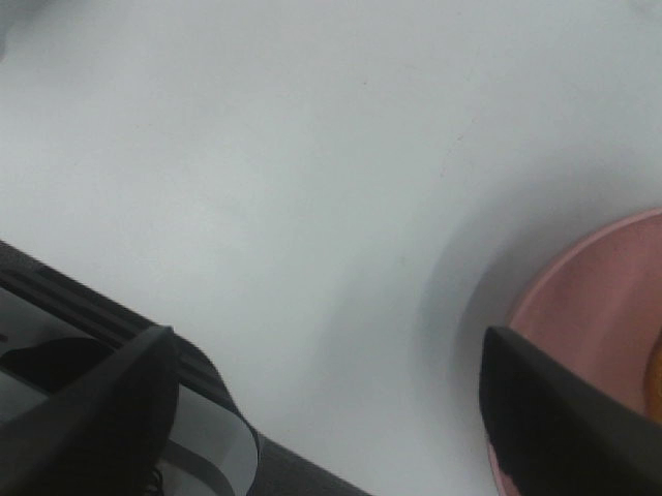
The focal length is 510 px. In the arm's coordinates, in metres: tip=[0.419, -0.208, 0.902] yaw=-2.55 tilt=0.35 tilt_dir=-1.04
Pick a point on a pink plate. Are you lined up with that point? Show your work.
Pink plate: at (590, 311)
Spot straight below the gripper: (318, 283)
Gap right in the picture ≈ 0.136 m
Gap up in the picture ≈ -0.012 m
Picture right, in the arm's axes = (cos(yaw), sin(yaw)) = (cos(-2.55), sin(-2.55)) = (-0.830, -0.558)
Picture up, in the arm's axes = (-sin(yaw), cos(yaw)) = (0.558, -0.830)
Move = gap right · picture right + gap up · picture up = 0.136 · (-0.830, -0.558) + (-0.012) · (0.558, -0.830) = (-0.120, -0.066) m
Goal = tip + move = (0.419, -0.208) + (-0.120, -0.066) = (0.299, -0.274) m
Distance to move = √((-0.120)² + (-0.066)²) = 0.137 m
Lined up (within 0.02 m)? 0.137 ≥ 0.02, so no
